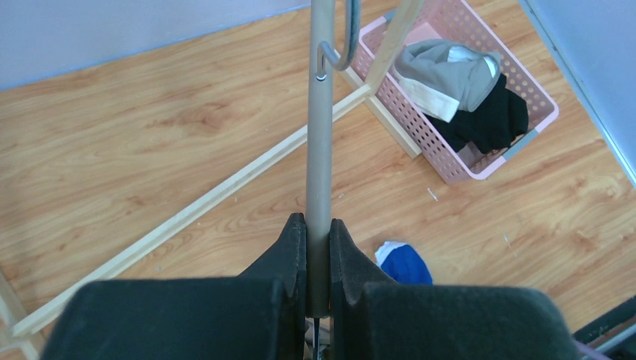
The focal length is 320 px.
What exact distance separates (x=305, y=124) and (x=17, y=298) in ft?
1.54

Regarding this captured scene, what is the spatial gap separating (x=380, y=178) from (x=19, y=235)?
53.5cm

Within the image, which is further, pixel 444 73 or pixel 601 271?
pixel 601 271

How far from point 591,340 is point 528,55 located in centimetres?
52.5

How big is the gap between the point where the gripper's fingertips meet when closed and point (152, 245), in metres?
0.39

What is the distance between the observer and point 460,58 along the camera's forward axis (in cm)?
50.5

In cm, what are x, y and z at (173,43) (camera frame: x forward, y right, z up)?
(54.7, -25.6, 23.8)

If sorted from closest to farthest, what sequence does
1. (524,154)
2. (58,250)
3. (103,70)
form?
1. (58,250)
2. (103,70)
3. (524,154)

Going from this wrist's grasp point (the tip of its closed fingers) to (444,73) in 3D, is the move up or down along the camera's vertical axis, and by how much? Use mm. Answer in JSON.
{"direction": "up", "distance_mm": 184}

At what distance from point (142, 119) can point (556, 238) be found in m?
0.72

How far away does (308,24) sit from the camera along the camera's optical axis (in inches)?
23.26

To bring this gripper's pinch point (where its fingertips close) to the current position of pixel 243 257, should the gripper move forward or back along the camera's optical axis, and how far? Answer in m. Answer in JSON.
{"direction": "forward", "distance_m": 0.332}

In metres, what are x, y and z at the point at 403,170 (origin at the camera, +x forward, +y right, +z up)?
(0.546, 0.135, 0.021)

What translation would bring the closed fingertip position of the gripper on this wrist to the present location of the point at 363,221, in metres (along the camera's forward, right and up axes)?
(0.368, 0.064, -0.043)

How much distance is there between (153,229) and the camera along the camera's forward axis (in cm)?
47.6

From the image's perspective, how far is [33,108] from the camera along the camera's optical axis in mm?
492

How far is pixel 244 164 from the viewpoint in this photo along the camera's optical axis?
20.33 inches

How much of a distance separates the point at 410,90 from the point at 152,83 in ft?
1.38

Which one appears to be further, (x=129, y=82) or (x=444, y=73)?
(x=129, y=82)

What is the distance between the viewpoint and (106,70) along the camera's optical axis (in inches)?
20.53

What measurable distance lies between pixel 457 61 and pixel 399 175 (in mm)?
200

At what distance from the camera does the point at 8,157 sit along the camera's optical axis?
1.546 feet

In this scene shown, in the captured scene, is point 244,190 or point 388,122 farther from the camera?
point 388,122

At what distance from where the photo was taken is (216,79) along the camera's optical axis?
542mm

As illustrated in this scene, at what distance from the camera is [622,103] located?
651 mm

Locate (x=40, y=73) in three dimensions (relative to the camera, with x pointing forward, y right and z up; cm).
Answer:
(49.4, -43.7, 17.0)

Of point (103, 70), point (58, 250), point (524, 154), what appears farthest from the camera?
point (524, 154)
